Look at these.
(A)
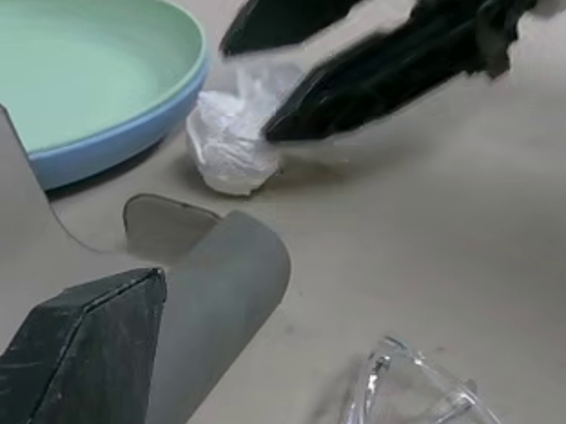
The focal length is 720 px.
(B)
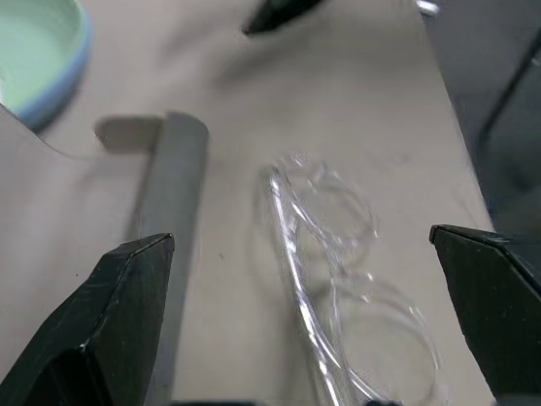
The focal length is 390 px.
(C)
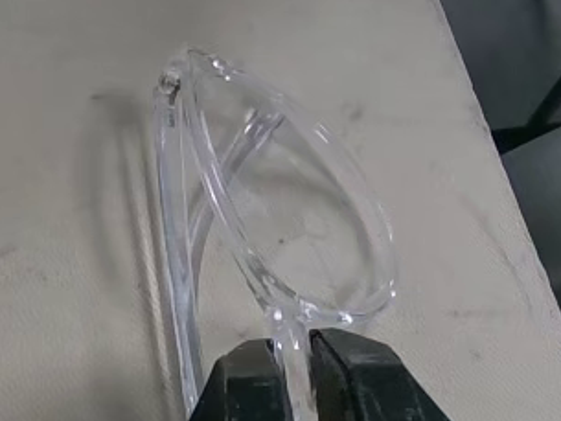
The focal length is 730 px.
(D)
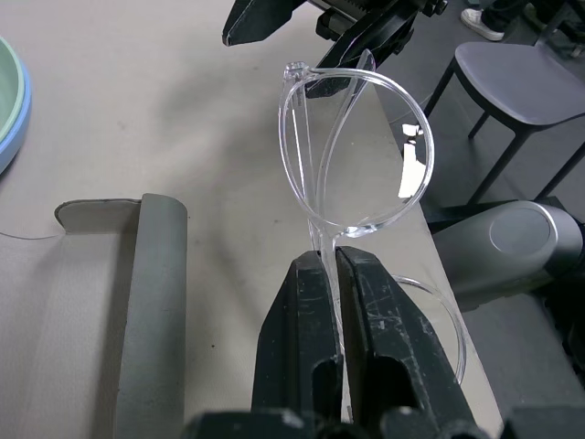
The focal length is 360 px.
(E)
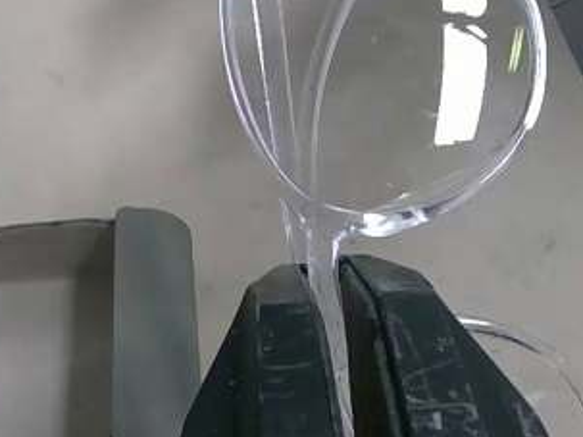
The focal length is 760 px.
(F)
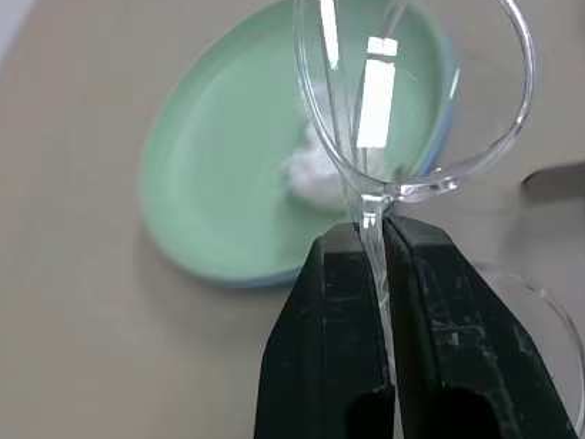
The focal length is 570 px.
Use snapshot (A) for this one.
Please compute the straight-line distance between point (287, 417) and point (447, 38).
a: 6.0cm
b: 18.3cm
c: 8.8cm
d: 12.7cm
d
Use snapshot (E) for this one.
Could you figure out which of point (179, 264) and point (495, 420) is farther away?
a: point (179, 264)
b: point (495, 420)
a
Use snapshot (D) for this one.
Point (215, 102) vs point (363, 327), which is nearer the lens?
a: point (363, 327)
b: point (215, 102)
a
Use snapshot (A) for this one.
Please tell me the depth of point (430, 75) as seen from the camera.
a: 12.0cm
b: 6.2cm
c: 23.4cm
c
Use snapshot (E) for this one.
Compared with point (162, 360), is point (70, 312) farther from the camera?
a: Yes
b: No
a
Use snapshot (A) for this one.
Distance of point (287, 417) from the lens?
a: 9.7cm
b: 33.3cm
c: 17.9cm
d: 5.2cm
c
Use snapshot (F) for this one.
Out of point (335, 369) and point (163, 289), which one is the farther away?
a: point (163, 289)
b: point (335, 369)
a
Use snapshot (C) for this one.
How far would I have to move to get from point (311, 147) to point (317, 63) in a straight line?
2.3cm
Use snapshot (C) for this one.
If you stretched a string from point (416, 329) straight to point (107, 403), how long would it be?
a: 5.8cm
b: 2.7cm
a
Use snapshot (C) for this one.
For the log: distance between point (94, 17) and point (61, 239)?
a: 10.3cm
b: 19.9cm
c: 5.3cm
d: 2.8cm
c
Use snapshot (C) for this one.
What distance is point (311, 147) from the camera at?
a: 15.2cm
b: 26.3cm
a
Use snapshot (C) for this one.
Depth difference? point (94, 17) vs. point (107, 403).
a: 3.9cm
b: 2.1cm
a
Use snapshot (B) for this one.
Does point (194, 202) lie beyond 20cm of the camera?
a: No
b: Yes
a
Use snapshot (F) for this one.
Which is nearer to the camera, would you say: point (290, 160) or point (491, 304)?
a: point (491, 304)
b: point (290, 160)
a
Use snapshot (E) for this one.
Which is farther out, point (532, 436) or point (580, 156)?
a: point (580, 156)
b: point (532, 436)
a
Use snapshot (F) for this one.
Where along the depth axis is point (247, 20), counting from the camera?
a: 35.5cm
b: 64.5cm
a
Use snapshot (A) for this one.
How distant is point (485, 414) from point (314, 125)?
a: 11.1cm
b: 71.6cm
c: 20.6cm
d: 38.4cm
a
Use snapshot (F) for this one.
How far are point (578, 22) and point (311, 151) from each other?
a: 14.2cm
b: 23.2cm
a
